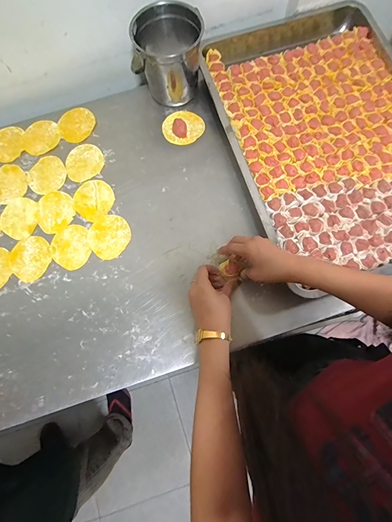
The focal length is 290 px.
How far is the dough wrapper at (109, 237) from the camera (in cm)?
57.3
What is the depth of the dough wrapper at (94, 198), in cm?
59.6
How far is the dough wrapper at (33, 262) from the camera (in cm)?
57.0
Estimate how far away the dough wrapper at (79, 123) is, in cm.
64.8
